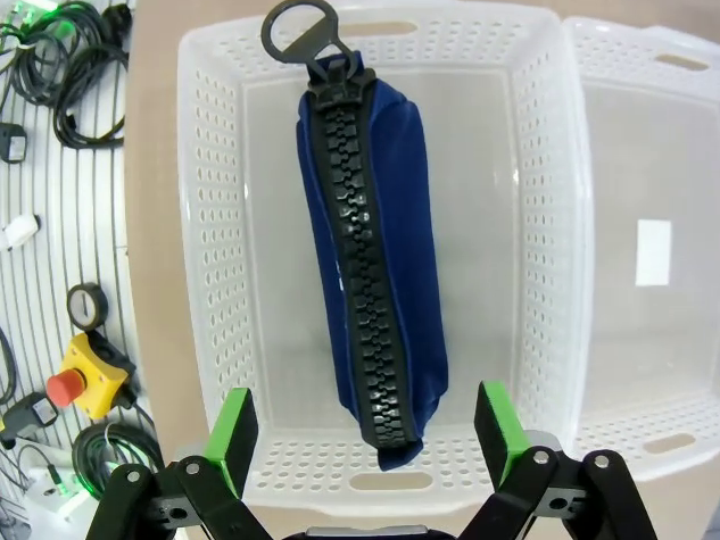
Estimate depth: point x=445, y=254.
(A) 275 mm (B) 194 mm (C) 138 mm (D) 388 mm
A
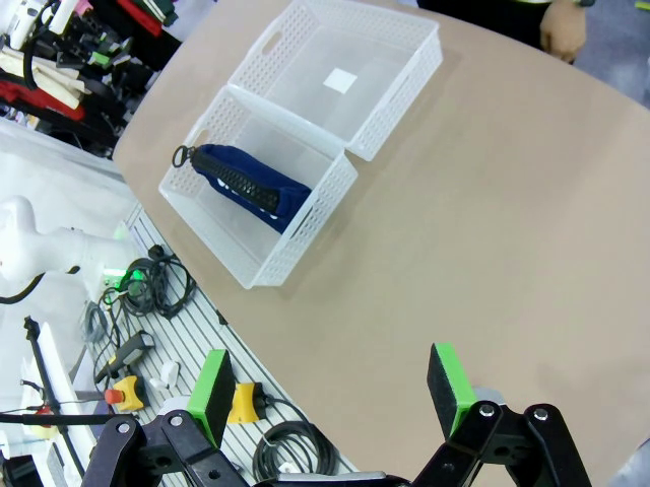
Estimate depth: the pouch located at x=248, y=184.
(A) 466 mm (B) 242 mm
A
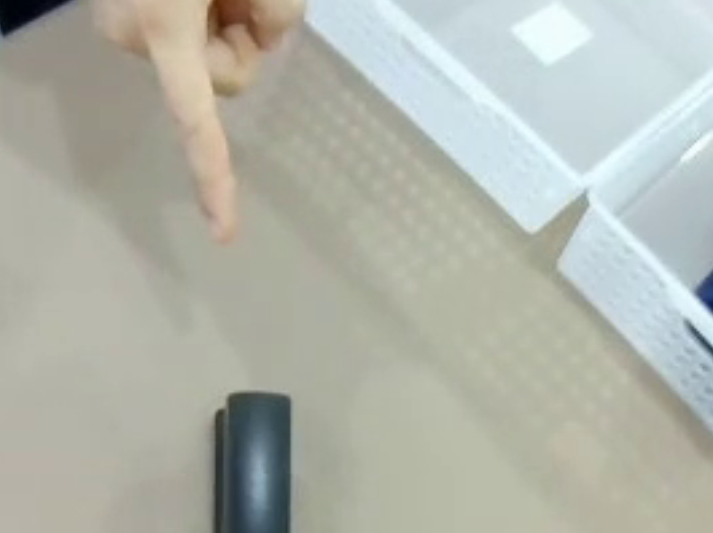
Estimate depth: point x=219, y=297.
(A) 950 mm (B) 493 mm
B
